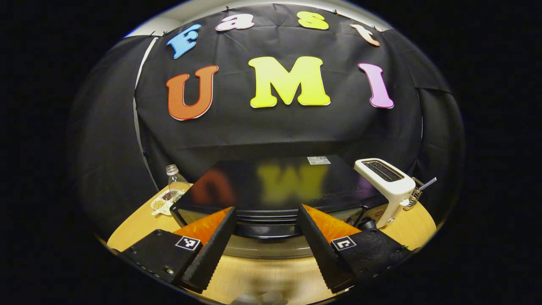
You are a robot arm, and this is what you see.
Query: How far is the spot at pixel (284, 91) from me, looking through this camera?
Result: 19.5 in.
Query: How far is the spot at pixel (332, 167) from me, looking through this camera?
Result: 9.3 in.
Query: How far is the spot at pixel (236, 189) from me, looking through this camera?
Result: 7.6 in.
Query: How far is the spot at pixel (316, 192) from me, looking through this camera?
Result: 6.7 in.
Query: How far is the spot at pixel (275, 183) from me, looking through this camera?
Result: 8.0 in.
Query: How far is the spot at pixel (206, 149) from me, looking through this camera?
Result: 22.1 in.
